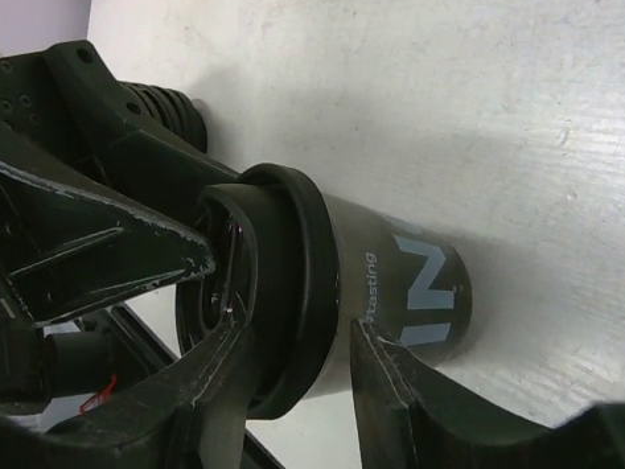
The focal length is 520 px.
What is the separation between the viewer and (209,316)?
0.191m

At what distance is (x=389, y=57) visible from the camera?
0.270 meters

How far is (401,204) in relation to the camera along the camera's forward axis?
258 mm

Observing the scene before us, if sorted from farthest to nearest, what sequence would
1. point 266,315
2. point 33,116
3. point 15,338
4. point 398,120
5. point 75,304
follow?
point 15,338 → point 398,120 → point 33,116 → point 75,304 → point 266,315

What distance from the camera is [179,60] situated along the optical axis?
0.457 m

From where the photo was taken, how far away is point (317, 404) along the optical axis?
0.294 meters

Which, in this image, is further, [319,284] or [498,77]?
[498,77]

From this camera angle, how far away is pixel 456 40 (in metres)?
0.239

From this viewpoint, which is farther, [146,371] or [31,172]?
[146,371]

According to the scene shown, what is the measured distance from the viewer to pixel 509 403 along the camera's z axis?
0.683 ft

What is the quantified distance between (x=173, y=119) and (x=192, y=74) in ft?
0.256

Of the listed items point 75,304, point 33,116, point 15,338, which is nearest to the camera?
point 75,304

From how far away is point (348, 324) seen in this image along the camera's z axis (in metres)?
0.160

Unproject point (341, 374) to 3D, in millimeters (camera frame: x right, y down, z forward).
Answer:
(9, 45, 168)

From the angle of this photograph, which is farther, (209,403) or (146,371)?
(146,371)

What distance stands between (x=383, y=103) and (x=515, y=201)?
0.092m

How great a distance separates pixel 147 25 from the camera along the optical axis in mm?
517

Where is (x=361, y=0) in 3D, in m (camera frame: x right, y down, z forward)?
(0.027, -0.129, 0.288)

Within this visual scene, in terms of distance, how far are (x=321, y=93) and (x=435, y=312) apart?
6.46 inches

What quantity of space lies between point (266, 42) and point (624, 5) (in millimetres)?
227

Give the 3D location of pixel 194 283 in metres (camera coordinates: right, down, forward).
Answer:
(-0.045, 0.019, 0.197)

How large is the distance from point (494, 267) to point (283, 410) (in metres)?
0.110

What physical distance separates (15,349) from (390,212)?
1.192ft
